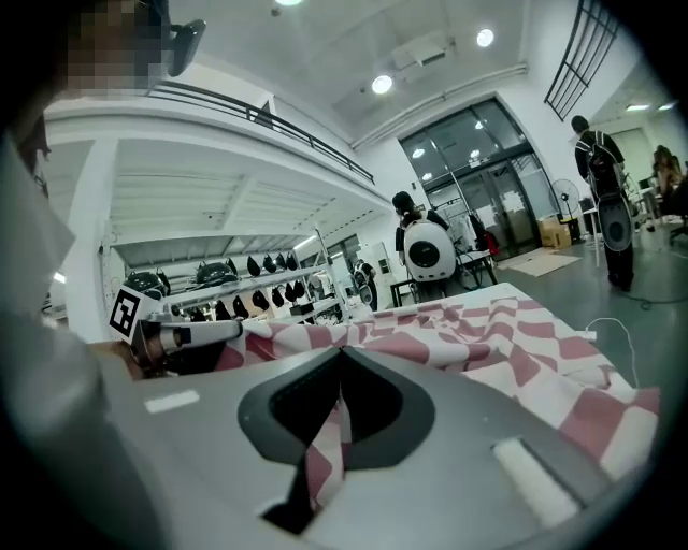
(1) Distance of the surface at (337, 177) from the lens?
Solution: Close to 8 ft.
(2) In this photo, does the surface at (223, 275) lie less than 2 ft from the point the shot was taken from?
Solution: no
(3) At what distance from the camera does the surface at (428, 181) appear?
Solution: Around 14 ft.
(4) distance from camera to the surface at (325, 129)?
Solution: I'd estimate 12 ft.
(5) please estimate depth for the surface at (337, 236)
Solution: Around 19 ft.
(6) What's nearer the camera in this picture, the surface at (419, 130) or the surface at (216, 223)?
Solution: Should be the surface at (216, 223).
